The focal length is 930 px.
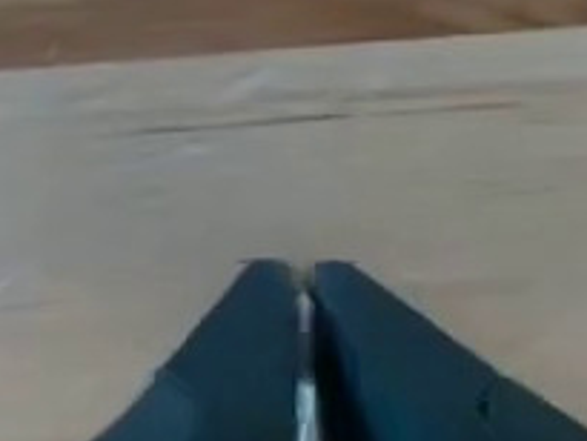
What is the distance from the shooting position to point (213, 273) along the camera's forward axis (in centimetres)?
10.7

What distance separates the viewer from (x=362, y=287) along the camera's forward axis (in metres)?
0.10

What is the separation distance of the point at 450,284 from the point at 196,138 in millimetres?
35

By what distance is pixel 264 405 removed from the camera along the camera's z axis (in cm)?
7.1

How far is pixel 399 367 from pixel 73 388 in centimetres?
4.8

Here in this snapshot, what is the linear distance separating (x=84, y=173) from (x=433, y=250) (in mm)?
41

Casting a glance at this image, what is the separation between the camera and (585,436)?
0.07 metres

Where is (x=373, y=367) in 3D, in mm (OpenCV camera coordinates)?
(7, 12, 79)

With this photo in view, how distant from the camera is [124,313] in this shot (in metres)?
0.11

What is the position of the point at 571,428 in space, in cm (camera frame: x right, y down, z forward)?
(2.0, 1.5, 7.0)

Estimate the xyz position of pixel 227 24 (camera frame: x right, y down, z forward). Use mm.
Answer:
(-7, -20, 94)

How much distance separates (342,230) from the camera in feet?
0.35

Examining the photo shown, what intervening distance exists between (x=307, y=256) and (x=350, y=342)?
0.080 feet

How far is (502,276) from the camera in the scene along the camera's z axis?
112mm

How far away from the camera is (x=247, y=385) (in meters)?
0.07

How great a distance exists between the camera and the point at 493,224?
109 mm

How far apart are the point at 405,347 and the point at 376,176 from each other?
27 millimetres

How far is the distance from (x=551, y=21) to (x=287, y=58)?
28 millimetres
